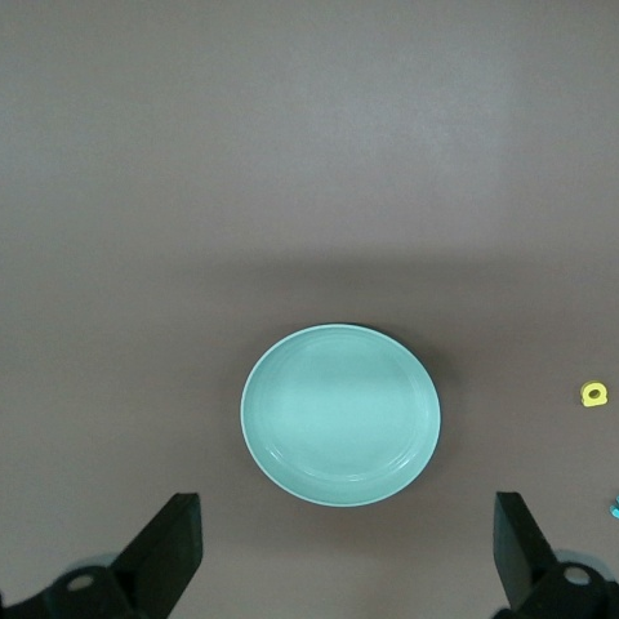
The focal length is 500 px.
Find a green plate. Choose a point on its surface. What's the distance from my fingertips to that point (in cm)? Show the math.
Where the fingertips would meet: pixel (349, 504), depth: about 16.4 cm
Green plate: pixel (341, 405), depth: about 51.2 cm
Ahead = object depth - fingertip depth = 51.2 - 16.4 = 34.8 cm
Right of the fingertips: about -3.0 cm
Down from the fingertips: about 3.0 cm
Distance = sqrt(ahead^2 + right^2 + down^2) = sqrt(34.8^2 + (-3.0)^2 + 3.0^2) = 35.1 cm
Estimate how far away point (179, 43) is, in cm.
43.4
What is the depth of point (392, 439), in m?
0.519
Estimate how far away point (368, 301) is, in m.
0.490
